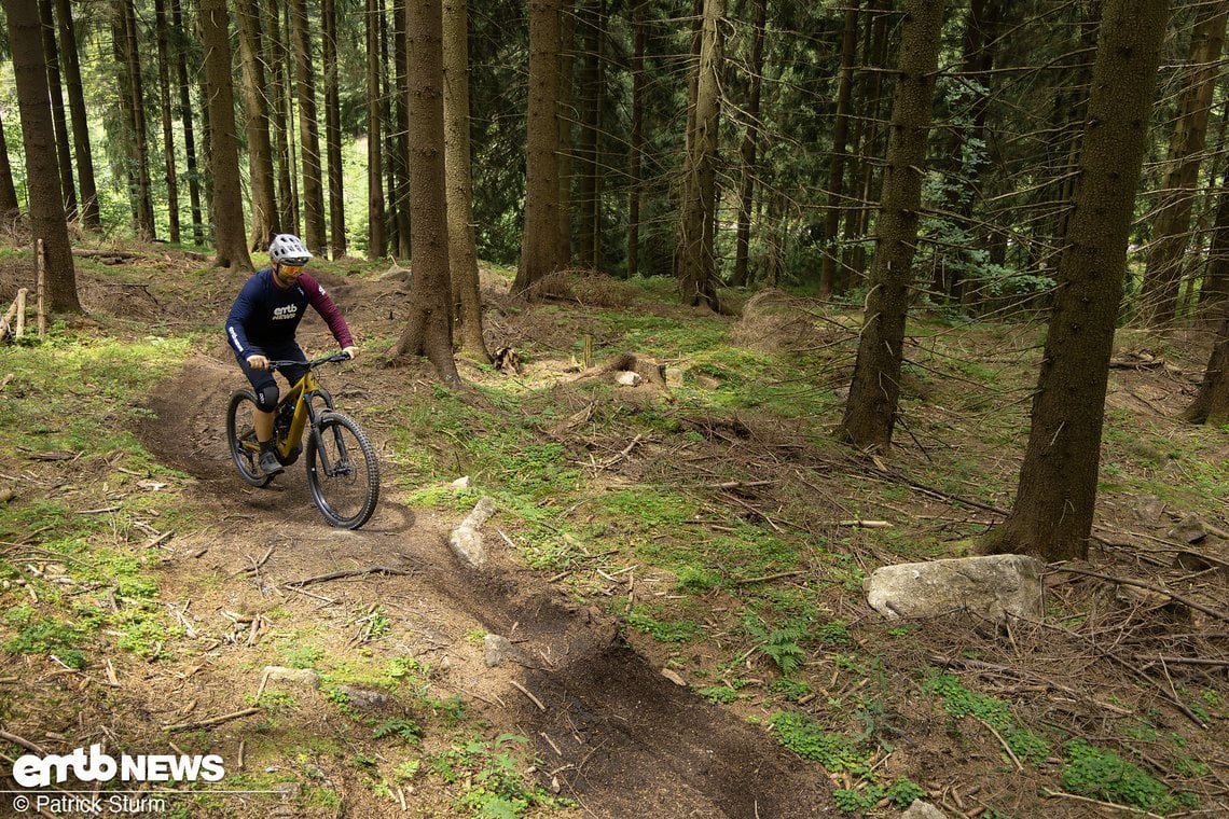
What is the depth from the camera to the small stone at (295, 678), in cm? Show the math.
Opposite edges: (263, 670), (319, 682)
Actual span across the view ≈ 34.9 cm
Span in the image = sqrt((319 - 263)^2 + (682 - 670)^2) = 57 px
Focal length ≈ 710 px
Distance = focal length * actual span / span in the image = 710 * 34.9 / 57 = 434.7 cm
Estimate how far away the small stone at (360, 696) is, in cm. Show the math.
Opposite edges: (339, 690), (388, 700)
Actual span across the view ≈ 30.1 cm
Span in the image = sqrt((388 - 339)^2 + (700 - 690)^2) = 50 px
Distance = focal length * actual span / span in the image = 710 * 30.1 / 50 = 427.4 cm
